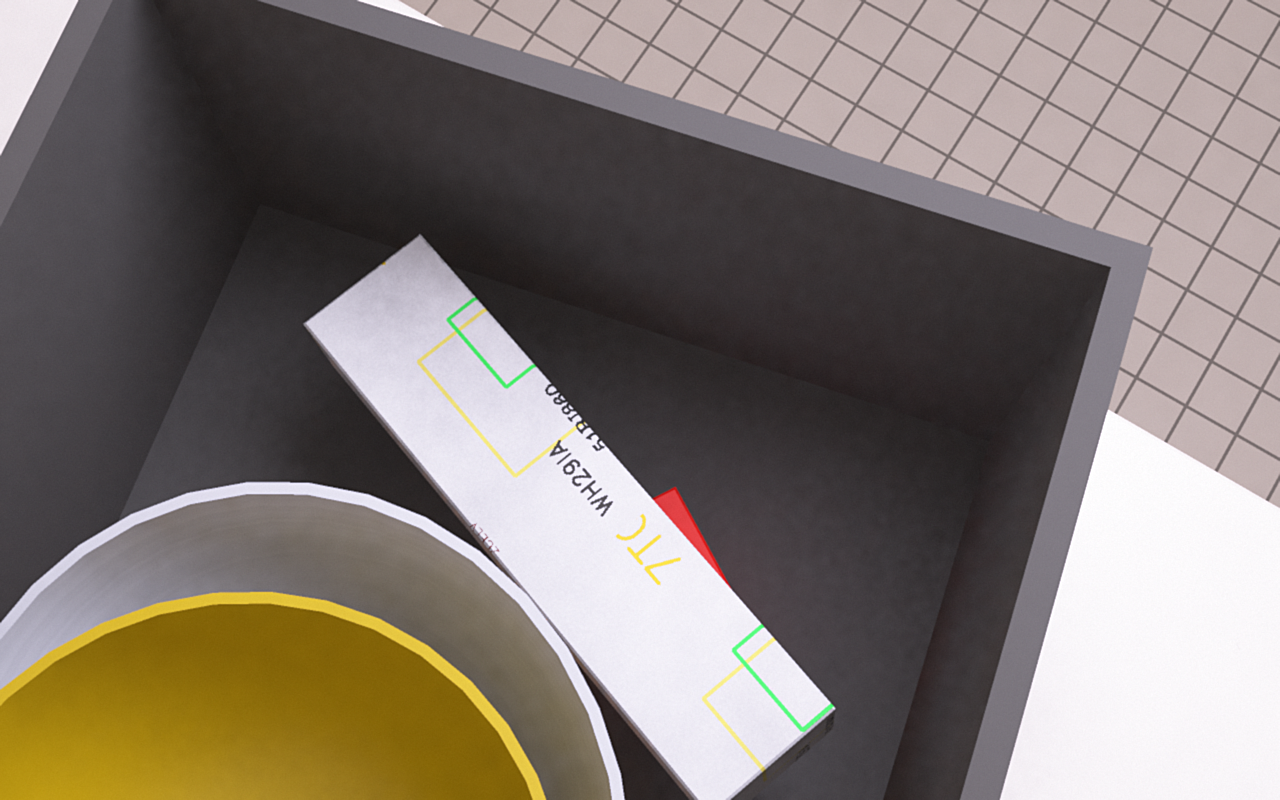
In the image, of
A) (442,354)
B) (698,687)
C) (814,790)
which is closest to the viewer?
(698,687)

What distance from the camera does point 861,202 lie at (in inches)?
18.28

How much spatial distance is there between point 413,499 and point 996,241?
241 millimetres

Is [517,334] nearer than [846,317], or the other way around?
[846,317]

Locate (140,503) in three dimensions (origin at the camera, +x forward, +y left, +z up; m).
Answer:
(0.603, 0.176, -0.037)

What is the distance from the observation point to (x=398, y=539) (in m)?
0.451

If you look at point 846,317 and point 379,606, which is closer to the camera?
point 379,606

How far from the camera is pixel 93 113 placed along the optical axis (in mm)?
485

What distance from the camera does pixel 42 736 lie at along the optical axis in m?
0.442

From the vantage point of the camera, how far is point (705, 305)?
0.578 m

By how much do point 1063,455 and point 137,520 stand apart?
24.2 centimetres

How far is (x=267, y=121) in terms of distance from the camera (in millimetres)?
557

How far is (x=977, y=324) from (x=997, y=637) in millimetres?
116

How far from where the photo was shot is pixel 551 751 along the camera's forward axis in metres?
0.455

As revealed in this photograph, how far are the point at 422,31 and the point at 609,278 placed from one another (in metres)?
0.138

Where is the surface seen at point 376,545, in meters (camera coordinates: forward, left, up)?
(0.459, 0.071, -0.039)

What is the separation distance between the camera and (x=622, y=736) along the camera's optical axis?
1.899ft
